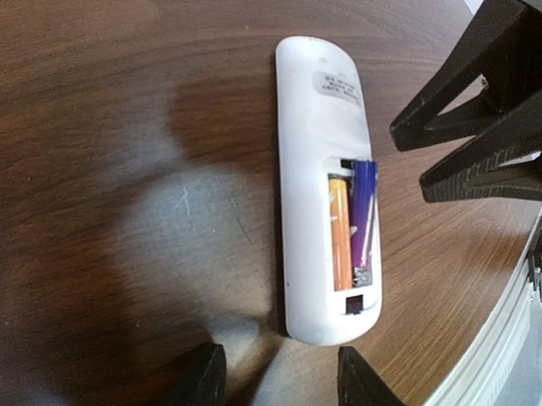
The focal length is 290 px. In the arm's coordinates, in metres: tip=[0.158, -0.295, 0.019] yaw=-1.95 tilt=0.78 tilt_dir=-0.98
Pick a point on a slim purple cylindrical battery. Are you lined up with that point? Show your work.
Slim purple cylindrical battery: pixel (366, 171)
Where the gripper would land if lowered vertically: (263, 349)
Gap right in the picture ≈ 0.033 m
Gap up in the picture ≈ 0.072 m
Picture right, in the arm's axes = (cos(yaw), sin(yaw)) = (cos(-1.95), sin(-1.95)) = (-0.370, -0.929)
Picture up, in the arm's axes = (-sin(yaw), cos(yaw)) = (0.929, -0.370)
Move = gap right × picture right + gap up × picture up = 0.033 × (-0.370, -0.929) + 0.072 × (0.929, -0.370) = (0.055, -0.057) m
Target = tip + move = (0.158, -0.295) + (0.055, -0.057) = (0.213, -0.352) m
Distance to move = √(0.055² + (-0.057)²) = 0.079 m
Lined up (within 0.02 m)? 0.079 ≥ 0.02, so no
